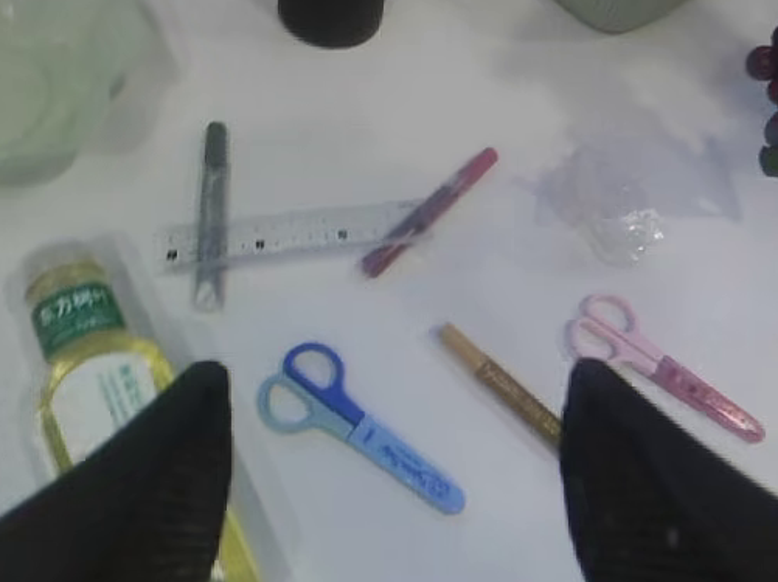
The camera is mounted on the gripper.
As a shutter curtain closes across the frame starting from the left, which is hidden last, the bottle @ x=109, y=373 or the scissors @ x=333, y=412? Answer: The scissors
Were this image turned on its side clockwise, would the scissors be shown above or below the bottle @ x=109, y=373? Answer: Below
